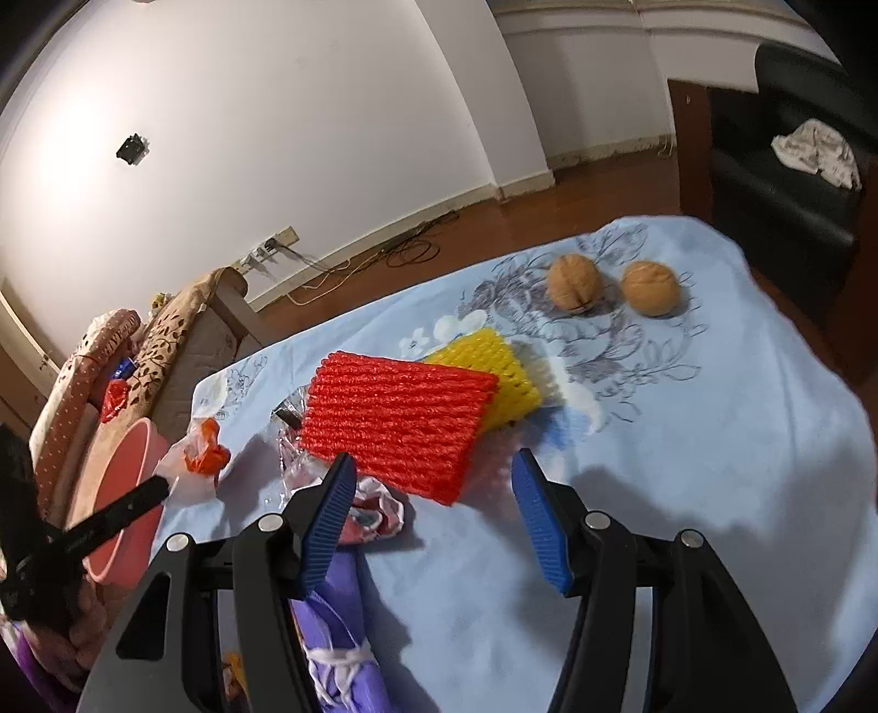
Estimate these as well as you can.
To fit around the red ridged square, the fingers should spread 57 mm.
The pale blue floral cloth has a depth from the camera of 127 mm.
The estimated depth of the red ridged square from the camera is 154 mm.
